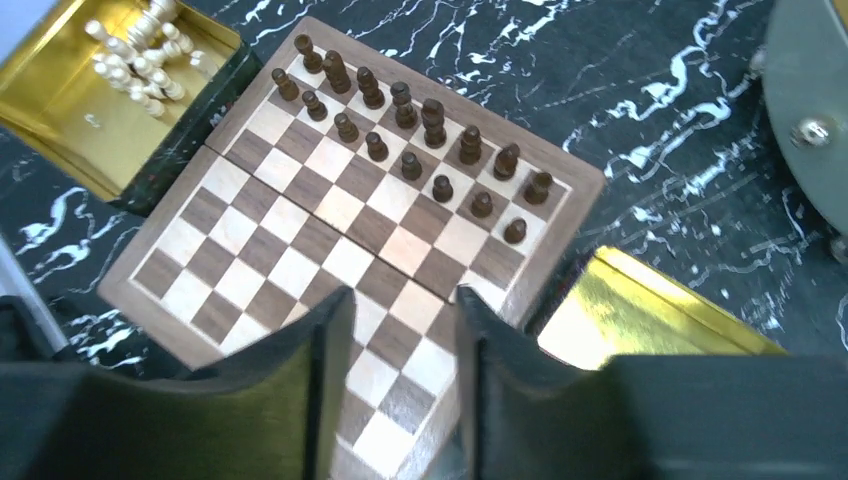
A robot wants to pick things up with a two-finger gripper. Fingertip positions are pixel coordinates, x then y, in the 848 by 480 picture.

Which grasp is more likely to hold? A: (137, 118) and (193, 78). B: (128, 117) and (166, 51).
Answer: A

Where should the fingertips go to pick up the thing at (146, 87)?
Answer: [[94, 83], [179, 69]]

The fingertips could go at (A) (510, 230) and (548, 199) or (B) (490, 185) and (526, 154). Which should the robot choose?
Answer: B

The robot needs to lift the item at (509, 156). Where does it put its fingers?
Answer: [[494, 152], [518, 184]]

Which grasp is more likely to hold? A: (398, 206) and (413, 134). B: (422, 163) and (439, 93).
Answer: B

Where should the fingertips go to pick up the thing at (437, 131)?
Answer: [[412, 120], [458, 137]]

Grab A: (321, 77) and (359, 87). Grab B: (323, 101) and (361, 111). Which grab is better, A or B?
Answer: A

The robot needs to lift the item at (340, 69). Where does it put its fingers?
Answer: [[322, 75], [358, 86]]

